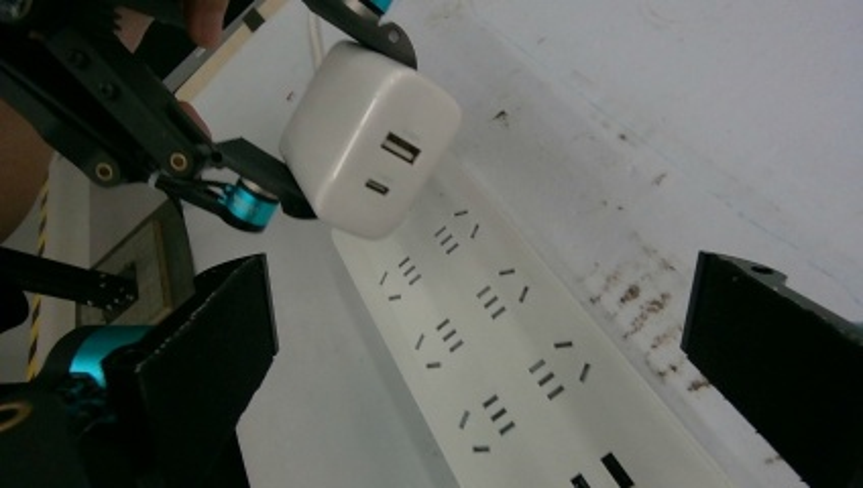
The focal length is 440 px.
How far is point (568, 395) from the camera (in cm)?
17.6
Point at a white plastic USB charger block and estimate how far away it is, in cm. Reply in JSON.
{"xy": [373, 127], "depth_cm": 11.3}
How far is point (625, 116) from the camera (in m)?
0.239
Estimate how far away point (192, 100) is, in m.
0.474
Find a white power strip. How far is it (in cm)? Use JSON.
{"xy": [546, 415], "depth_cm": 17.7}
